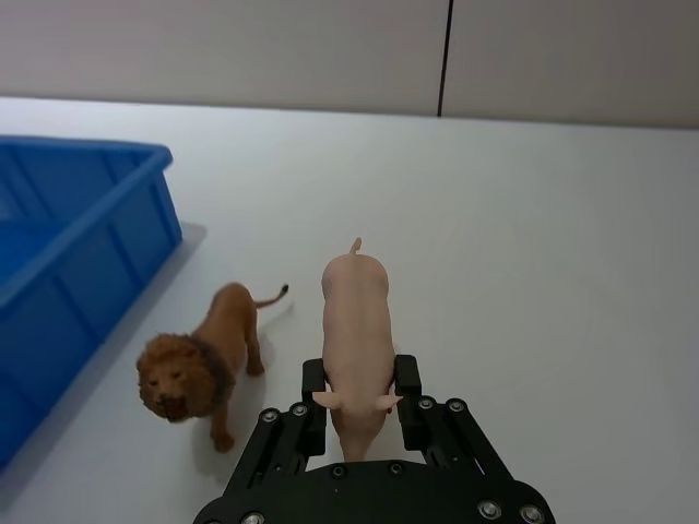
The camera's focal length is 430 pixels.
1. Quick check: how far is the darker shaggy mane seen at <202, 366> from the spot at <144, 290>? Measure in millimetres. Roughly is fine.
147 millimetres
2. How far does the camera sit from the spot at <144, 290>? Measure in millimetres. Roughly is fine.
286 millimetres
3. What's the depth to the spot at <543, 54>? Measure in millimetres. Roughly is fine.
434 millimetres
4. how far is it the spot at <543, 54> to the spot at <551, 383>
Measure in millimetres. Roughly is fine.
357 millimetres
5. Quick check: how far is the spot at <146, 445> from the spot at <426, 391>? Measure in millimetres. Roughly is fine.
141 millimetres
